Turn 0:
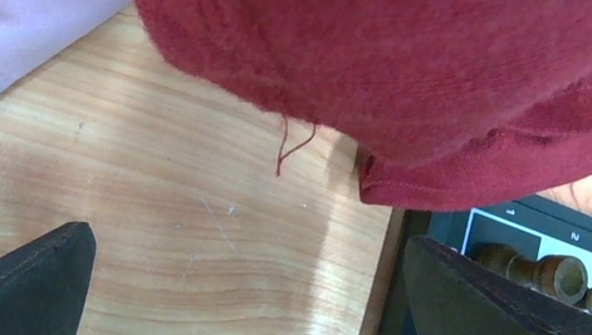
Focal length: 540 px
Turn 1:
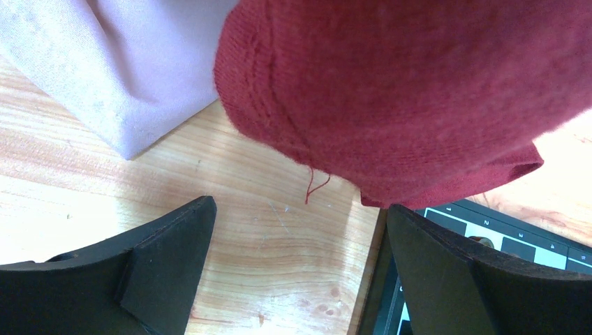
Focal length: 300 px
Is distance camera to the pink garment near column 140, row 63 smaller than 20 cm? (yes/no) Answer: Yes.
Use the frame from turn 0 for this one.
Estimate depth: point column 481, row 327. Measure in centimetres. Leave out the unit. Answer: 10.0
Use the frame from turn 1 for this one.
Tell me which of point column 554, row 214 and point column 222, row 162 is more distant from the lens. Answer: point column 554, row 214
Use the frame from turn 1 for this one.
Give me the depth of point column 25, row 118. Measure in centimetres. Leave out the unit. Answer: 13.1
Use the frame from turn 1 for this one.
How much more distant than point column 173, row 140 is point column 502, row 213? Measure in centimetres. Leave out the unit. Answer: 4.3
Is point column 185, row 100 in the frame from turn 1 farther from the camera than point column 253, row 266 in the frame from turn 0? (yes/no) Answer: No.
